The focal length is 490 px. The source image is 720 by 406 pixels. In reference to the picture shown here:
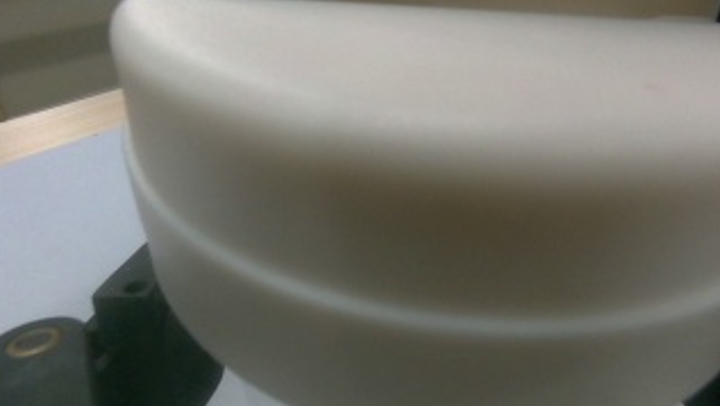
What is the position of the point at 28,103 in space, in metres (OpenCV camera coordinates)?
(-0.811, -0.245, 1.227)

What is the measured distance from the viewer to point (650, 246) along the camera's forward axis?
1.49 inches

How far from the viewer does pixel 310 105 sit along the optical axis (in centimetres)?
3.7

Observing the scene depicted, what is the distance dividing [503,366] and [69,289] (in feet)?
0.580

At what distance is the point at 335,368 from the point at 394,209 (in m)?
0.016

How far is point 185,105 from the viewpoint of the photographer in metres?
0.041

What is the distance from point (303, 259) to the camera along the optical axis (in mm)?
40

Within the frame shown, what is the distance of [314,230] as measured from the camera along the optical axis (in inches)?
1.50

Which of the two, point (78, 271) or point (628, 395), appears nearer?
point (628, 395)

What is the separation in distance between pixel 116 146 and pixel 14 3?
3.813ft

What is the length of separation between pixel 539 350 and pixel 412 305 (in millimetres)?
11

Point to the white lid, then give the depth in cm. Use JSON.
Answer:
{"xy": [466, 203], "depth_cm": 3.5}

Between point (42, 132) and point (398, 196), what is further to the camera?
point (42, 132)

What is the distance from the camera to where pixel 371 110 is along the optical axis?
0.036m

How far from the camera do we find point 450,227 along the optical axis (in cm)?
3.6

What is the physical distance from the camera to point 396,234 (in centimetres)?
3.6

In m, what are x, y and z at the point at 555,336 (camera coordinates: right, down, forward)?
(0.016, 0.011, 0.039)

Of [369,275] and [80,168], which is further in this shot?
[80,168]
